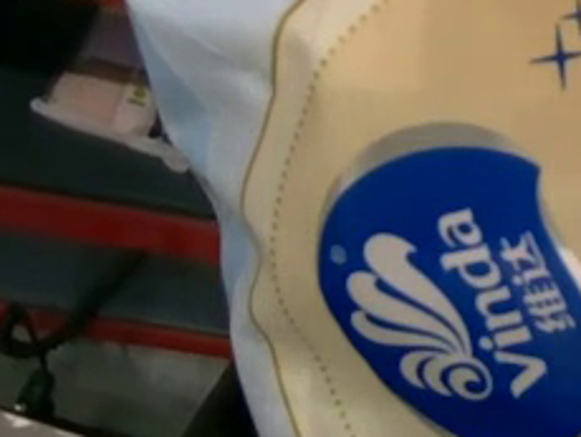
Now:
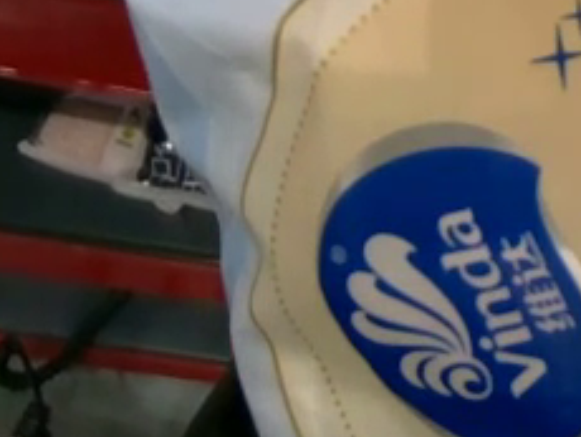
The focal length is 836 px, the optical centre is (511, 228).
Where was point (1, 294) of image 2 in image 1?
[6, 264]
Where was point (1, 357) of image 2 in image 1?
[6, 327]
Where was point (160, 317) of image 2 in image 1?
[164, 289]
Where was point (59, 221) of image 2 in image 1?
[70, 178]
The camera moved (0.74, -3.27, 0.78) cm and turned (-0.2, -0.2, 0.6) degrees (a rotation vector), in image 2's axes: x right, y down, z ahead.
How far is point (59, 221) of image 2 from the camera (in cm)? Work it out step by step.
Match in image 1: (70, 178)
Lens distortion: small
Without the rotation = (70, 178) rotated by (0.2, 0.2, -0.6) degrees = (73, 180)
Disparity in y = 180 − 221 = -41 px
Pixels from centre = 180 − 228 = -48 px
Depth = (focal length × move down − pixels from centre × move ahead) / disparity = (836 × (-3.27) − (-48) × 0.78) / (-41) = (-2733.72 − (-37.44)) / (-41) = -2696.28 / (-41) = 65.8 cm
